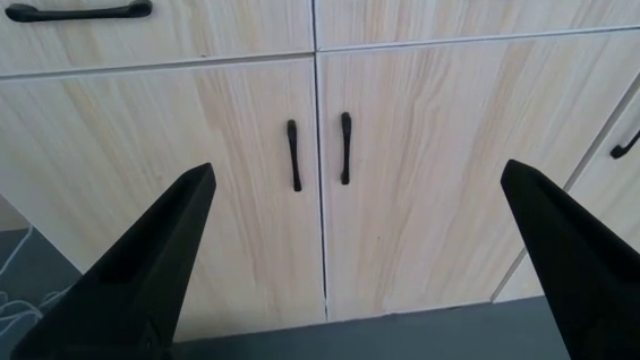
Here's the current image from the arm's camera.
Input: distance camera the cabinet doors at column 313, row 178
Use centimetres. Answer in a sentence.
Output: Relative to the camera, the cabinet doors at column 313, row 178 sits at a depth of 58.6 cm.
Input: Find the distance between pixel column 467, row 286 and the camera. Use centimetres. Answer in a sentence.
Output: Measured from the camera, pixel column 467, row 286 is 103.1 cm away.
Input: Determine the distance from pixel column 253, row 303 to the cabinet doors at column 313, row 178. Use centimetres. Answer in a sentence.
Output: The distance separating pixel column 253, row 303 and the cabinet doors at column 313, row 178 is roughly 49.9 cm.
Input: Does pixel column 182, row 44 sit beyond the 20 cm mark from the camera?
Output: yep
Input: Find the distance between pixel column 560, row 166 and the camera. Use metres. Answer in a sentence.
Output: The camera is separated from pixel column 560, row 166 by 0.676 m.
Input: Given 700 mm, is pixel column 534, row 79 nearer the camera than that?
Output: yep
